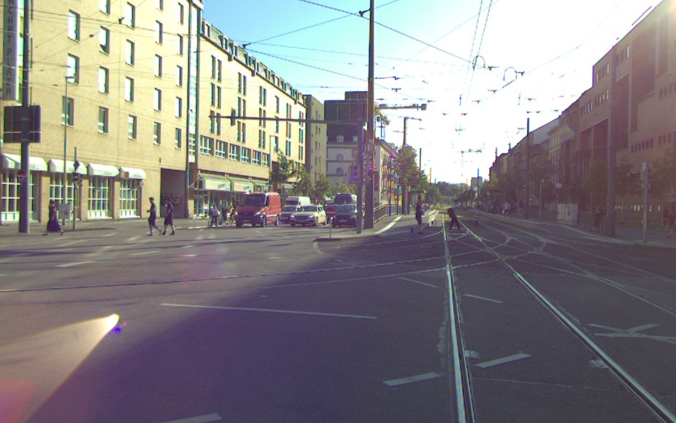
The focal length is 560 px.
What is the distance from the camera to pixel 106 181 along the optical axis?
40803 millimetres

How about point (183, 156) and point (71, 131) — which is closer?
point (71, 131)

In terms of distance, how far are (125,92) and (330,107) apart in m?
21.9

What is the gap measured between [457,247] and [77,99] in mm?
29313

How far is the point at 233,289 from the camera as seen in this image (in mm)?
9131

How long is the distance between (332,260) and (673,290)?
7.07m

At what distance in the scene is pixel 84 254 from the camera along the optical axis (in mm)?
14190

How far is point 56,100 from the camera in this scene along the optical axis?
113 feet

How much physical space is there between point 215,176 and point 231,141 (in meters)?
6.33

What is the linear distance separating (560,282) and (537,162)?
3834 centimetres

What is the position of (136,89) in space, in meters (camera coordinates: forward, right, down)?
(43.87, -16.14, -9.36)

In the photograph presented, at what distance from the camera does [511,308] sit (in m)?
8.07

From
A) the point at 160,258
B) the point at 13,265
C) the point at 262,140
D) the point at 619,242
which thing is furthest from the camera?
the point at 262,140

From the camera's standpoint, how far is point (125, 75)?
139ft

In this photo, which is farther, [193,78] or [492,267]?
[193,78]

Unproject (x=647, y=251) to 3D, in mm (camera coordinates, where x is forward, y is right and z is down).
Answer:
(18097, 9712, 1212)

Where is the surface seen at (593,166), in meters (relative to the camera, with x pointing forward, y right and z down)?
(69.03, 30.84, -5.31)

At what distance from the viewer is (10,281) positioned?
9.40 m

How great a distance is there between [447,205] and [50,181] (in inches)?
965

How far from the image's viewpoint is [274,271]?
38.2ft

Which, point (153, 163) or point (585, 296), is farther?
point (153, 163)

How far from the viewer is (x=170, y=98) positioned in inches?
1946

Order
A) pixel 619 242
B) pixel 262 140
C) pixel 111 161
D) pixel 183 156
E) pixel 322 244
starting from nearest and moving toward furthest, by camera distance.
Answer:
pixel 322 244 → pixel 619 242 → pixel 111 161 → pixel 183 156 → pixel 262 140
